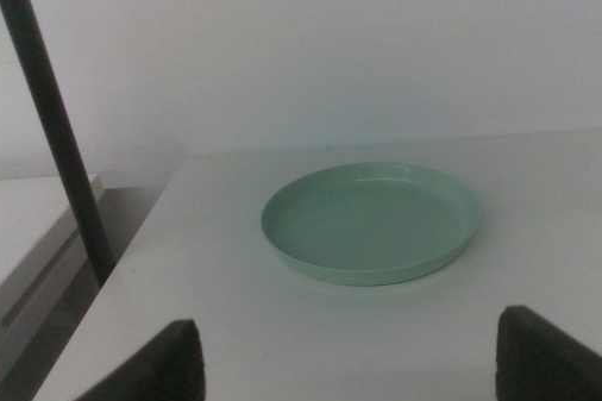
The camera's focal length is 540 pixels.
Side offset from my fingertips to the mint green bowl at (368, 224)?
It comes to 26mm right.
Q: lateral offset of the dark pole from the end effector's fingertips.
Around 210mm left.
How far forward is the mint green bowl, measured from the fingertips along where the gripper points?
About 347mm, forward only.
